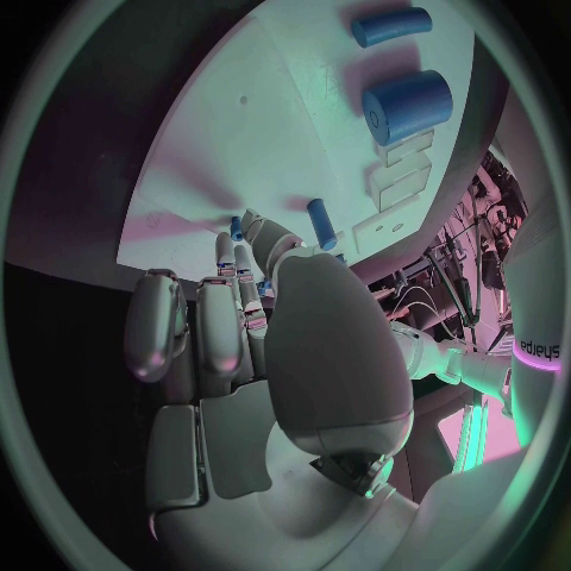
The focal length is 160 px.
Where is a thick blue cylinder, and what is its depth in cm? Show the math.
Pixel: (321, 225)
Endpoints: (313, 201), (330, 248)
Size in pixels = √((330 − 313)² + (248 − 201)²) = 50 px
Real size ≈ 4.0 cm
Distance from the camera = focal length × real size / size in pixels = 160 × 4.0 / 50 = 12.8 cm
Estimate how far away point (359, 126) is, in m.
0.091
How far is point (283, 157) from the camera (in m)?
0.106
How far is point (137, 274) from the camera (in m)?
0.164
